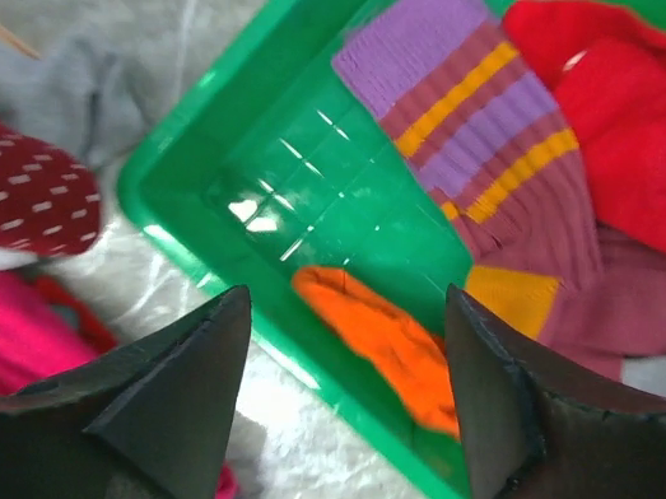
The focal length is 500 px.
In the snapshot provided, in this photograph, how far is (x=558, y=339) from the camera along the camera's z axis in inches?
9.69

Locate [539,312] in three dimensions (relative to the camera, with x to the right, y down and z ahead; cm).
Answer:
(10.0, 3.0, 23.6)

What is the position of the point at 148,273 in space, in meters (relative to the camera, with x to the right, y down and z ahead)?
(-0.108, 0.014, 0.302)

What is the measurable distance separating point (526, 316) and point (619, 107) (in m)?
0.114

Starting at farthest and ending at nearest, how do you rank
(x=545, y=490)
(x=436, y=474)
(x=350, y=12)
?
1. (x=350, y=12)
2. (x=436, y=474)
3. (x=545, y=490)

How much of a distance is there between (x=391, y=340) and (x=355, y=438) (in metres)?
0.082

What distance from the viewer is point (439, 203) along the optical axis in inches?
10.42

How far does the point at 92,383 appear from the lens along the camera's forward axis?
0.080 m

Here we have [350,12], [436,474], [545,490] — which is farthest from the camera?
[350,12]

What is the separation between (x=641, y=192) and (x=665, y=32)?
76 mm

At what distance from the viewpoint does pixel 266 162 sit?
0.922 ft

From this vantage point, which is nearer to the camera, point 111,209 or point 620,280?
point 620,280

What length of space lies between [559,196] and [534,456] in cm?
19.0

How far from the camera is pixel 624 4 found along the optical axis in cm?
22.9

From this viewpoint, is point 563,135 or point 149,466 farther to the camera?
point 563,135

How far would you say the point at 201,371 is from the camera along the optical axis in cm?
11.0

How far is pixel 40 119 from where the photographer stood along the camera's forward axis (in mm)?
254

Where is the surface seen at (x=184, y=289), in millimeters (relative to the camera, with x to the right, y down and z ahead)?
(-87, 23, 300)

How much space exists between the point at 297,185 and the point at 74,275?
0.476ft

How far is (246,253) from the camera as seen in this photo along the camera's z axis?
0.888 ft

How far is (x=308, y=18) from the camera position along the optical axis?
23.8 cm

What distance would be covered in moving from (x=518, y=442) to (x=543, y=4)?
0.242 m

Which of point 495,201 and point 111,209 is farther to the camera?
point 111,209
